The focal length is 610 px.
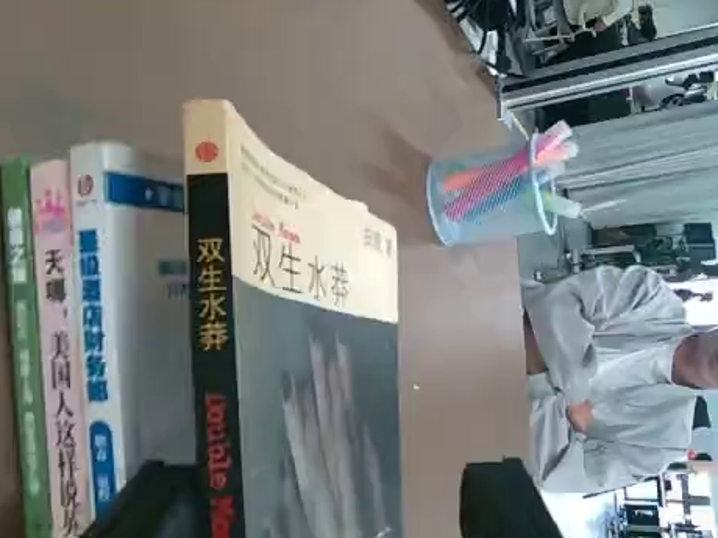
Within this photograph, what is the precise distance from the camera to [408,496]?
1.413 ft

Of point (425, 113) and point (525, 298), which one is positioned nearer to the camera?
point (425, 113)

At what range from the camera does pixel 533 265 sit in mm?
4535

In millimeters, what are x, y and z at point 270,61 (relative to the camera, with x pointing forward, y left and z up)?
(339, 49, 116)

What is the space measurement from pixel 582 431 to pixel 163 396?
1.219 m

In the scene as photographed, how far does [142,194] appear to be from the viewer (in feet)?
0.599

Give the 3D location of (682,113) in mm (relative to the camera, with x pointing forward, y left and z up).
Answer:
(4620, -2517, 1214)

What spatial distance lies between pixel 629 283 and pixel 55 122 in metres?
1.259

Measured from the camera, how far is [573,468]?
119.6 centimetres

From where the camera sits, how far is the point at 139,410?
0.173 meters

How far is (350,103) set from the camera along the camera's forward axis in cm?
42.2

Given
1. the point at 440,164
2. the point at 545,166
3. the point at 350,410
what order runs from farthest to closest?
the point at 440,164
the point at 545,166
the point at 350,410

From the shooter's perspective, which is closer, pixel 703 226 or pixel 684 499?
pixel 684 499

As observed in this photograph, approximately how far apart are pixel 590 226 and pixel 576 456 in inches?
227.99

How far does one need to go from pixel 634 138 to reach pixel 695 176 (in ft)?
2.859

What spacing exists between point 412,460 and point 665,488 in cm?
636.8

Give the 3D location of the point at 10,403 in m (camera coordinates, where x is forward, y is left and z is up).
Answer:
(0.186, 0.107, -0.041)

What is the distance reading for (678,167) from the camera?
5210mm

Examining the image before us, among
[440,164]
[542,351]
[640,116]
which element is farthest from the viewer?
[640,116]

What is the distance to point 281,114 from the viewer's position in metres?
0.342

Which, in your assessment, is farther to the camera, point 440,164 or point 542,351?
point 542,351

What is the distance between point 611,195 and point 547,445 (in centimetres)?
520.1

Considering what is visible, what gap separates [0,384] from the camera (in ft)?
0.604
